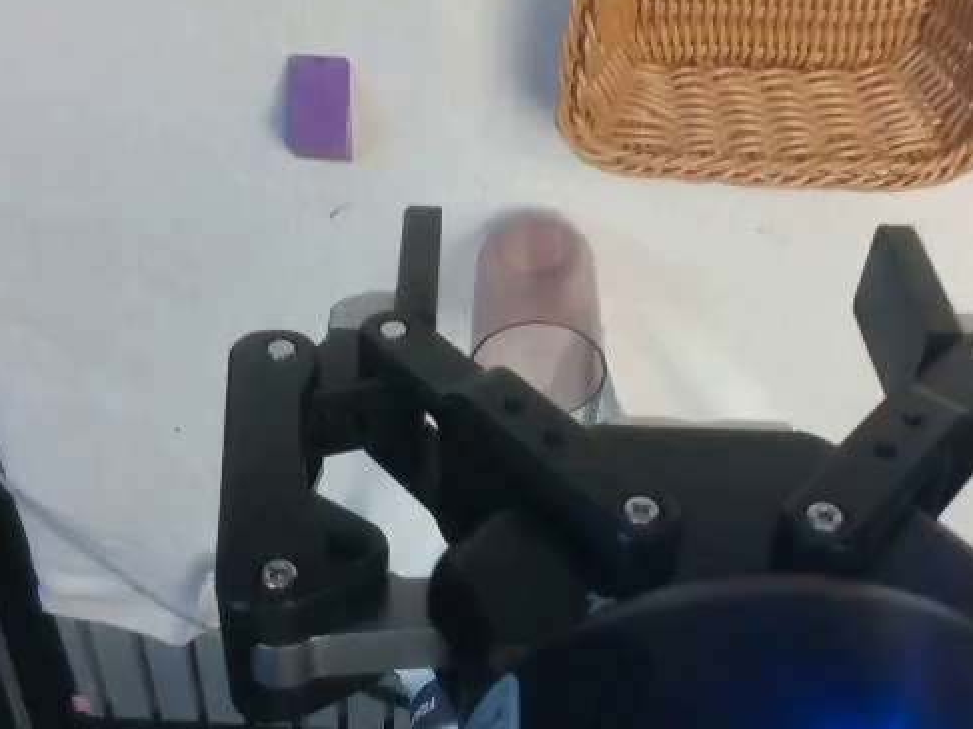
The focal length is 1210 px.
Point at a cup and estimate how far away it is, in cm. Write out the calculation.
Pixel: (538, 310)
Edges: (472, 315), (600, 315)
Size in pixels = 600 - 472 = 128 px
Real size ≈ 6.3 cm
Depth = focal length · real size / size in pixels = 1210 · 6.3 / 128 = 59.6 cm
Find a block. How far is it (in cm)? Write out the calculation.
Pixel: (318, 108)
Edges: (316, 54), (316, 158)
Size in pixels = 158 - 54 = 104 px
Real size ≈ 4.8 cm
Depth = focal length · real size / size in pixels = 1210 · 4.8 / 104 = 55.8 cm
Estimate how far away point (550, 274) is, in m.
0.62
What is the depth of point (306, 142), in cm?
58.2
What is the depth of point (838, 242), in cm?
65.4
